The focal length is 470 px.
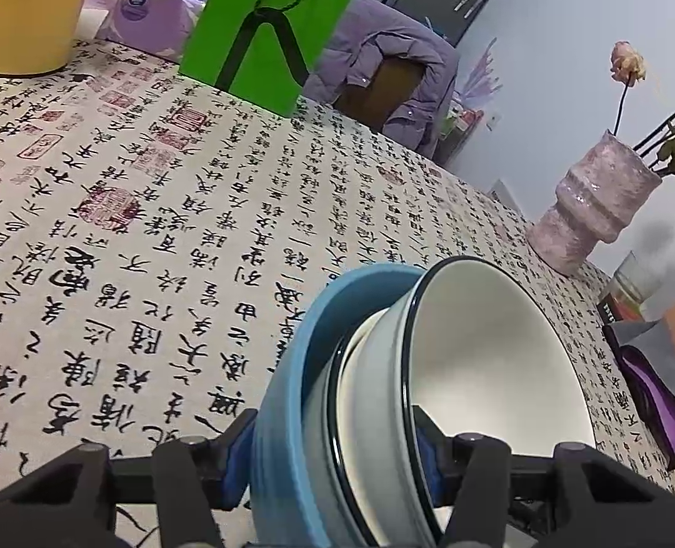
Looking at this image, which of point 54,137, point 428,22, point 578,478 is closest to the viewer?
point 578,478

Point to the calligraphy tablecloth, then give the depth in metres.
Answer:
(87, 239), 0.299 metres

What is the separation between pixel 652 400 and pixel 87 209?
0.68m

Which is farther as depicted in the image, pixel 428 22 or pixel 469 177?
pixel 428 22

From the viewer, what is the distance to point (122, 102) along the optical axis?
1.512ft

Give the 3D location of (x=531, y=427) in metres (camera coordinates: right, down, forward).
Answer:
(0.079, 0.062, 0.172)

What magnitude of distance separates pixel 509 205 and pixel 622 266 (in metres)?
0.89

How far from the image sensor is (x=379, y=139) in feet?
2.52

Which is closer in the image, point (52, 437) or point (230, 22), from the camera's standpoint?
point (52, 437)

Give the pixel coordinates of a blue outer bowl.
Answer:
(284, 388)

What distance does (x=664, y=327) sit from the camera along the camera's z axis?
2.019ft

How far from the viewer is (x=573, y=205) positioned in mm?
692

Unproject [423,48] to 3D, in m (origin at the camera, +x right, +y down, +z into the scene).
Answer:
(0.243, -0.645, 1.209)

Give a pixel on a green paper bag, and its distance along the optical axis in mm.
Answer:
[274,7], 546 mm

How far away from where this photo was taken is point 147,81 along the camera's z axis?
521 mm

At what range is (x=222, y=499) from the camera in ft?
0.32

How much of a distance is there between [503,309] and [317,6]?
0.53 meters

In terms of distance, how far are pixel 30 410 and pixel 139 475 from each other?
158 mm

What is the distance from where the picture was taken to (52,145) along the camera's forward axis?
346 millimetres

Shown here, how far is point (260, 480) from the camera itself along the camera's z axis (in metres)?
0.11
